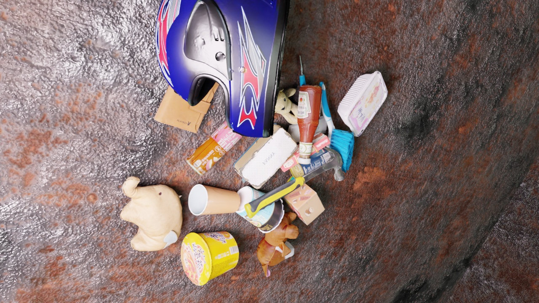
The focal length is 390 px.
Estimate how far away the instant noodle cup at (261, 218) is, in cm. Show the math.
Edges: (237, 192), (284, 211)
True size ~ 14.4 cm
Size in the image = sqrt((284 - 237)**2 + (211 - 192)**2) = 51 px
Distance = focal length * true size / size in the image = 390 * 14.4 / 51 = 110.1 cm
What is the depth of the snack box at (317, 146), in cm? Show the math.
Edges: (280, 167), (328, 137)
True size ~ 15.7 cm
Size in the image = sqrt((328 - 280)**2 + (167 - 137)**2) = 57 px
Distance = focal length * true size / size in the image = 390 * 15.7 / 57 = 107.4 cm
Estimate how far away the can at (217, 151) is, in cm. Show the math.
Edges: (193, 168), (232, 130)
True size ~ 13.3 cm
Size in the image = sqrt((232 - 193)**2 + (168 - 130)**2) = 54 px
Distance = focal length * true size / size in the image = 390 * 13.3 / 54 = 96.1 cm
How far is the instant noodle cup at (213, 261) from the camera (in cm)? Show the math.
Edges: (180, 257), (239, 257)
True size ~ 15.8 cm
Size in the image = 239 - 180 = 59 px
Distance = focal length * true size / size in the image = 390 * 15.8 / 59 = 104.4 cm
